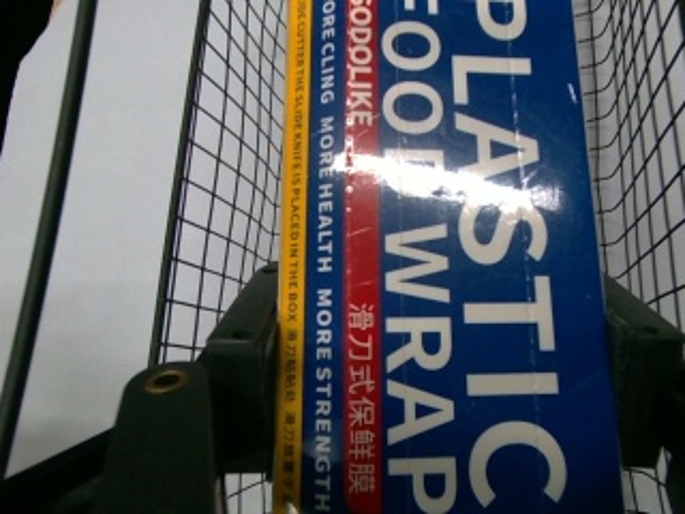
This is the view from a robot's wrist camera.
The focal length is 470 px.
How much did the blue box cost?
The photo doesn't show a price, so I can't tell what it cost.
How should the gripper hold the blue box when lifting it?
Gently by both sides, without crushing it.
Tell me the distance between the plastic wrap box at 446,258 and the point at 315,88.
3.3 cm
Of the point at 591,390 and the point at 660,118, is the latter farther from the camera?
yes
Find the depth of the point at 604,412.
6.0 cm
From this vantage point, how far off is the point at 534,195?
6.5 cm
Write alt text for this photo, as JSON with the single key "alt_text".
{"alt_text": "A blue, red and yellow box between dark gripper fingers, with black wire mesh on both sides"}
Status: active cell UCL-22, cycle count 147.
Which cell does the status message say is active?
UCL-22
